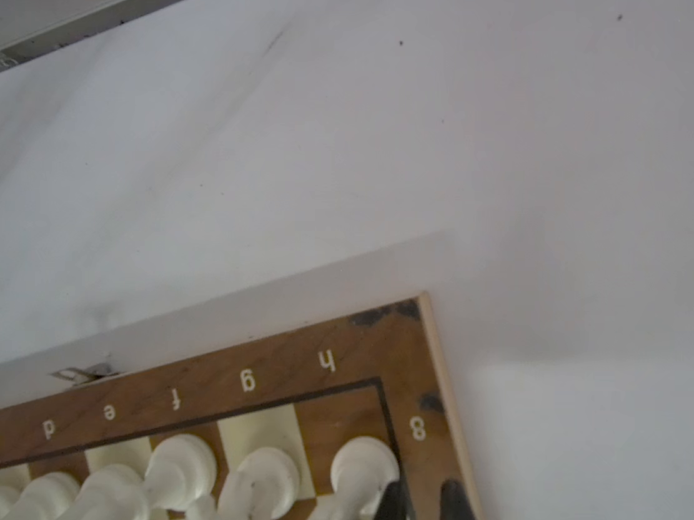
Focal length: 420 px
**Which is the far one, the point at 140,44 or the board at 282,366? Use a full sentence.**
Of the point at 140,44 and the board at 282,366, the one with the larger depth is the point at 140,44.

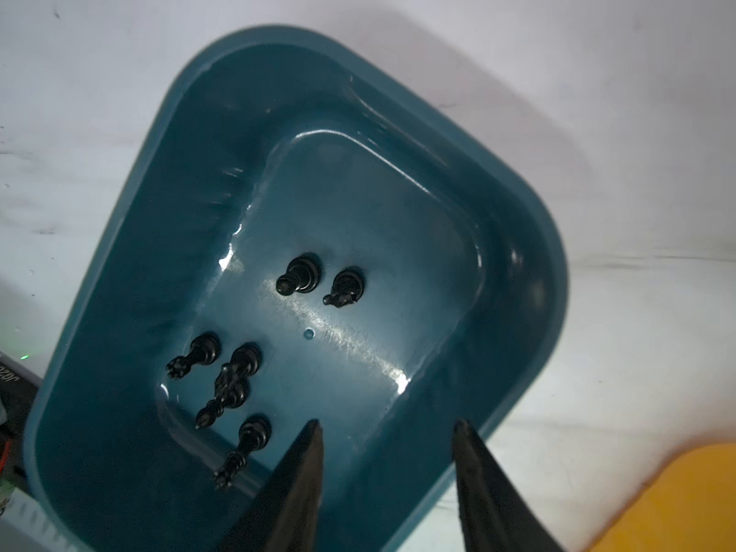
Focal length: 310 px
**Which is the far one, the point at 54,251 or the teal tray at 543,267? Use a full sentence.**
Of the point at 54,251 and the teal tray at 543,267, the one with the larger depth is the point at 54,251.

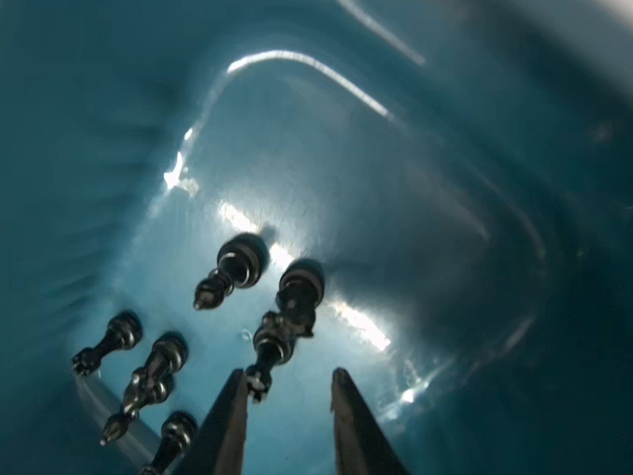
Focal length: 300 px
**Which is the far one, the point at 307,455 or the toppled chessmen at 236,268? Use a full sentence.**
Of the point at 307,455 and the toppled chessmen at 236,268, the one with the larger depth is the point at 307,455.

